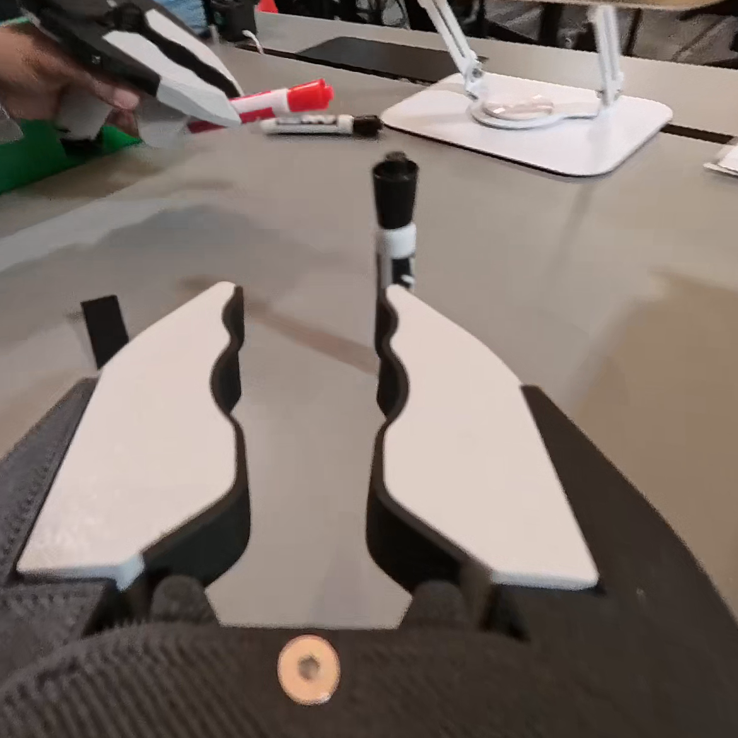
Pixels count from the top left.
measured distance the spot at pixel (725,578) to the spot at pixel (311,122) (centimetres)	45.0
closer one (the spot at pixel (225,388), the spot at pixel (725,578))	spot at pixel (225,388)
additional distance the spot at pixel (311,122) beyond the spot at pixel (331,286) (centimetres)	14.2
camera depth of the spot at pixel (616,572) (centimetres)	7.1
